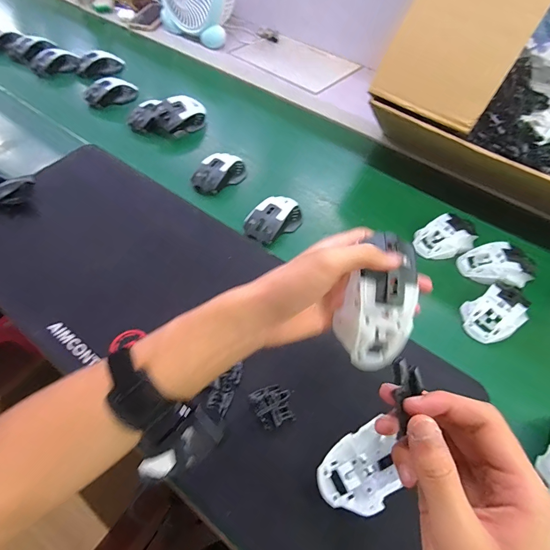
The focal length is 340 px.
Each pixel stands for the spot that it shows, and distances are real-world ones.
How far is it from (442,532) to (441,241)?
46.0 cm

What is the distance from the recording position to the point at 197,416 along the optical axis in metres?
0.265

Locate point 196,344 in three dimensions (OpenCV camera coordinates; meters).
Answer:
(-0.061, 0.053, 0.264)

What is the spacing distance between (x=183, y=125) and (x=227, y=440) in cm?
62.6

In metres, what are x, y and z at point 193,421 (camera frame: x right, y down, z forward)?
(-0.063, 0.113, 0.265)

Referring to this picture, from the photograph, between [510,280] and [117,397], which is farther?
[510,280]

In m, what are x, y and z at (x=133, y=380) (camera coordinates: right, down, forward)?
(-0.105, 0.078, 0.254)

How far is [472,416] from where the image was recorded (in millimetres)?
198

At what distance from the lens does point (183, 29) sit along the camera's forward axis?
97.9 cm

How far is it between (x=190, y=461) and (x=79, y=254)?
42.2cm

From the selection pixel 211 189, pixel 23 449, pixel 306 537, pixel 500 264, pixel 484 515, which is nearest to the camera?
pixel 484 515

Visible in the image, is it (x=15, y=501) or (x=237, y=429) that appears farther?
(x=237, y=429)

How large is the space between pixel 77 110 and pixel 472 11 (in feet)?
2.648

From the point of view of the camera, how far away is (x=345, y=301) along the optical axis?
1.018 ft

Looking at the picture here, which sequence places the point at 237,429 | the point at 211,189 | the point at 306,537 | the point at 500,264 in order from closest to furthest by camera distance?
the point at 306,537 → the point at 237,429 → the point at 500,264 → the point at 211,189

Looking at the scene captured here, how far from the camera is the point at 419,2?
1.736 ft

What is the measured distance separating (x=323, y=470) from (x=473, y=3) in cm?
67.4

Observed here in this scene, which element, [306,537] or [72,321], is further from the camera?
[72,321]

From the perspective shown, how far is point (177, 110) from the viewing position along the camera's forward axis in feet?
2.327

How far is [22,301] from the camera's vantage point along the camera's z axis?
20.84 inches

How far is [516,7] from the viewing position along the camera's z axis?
1.634ft

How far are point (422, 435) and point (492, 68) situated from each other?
57.8cm

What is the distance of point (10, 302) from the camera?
1.734ft
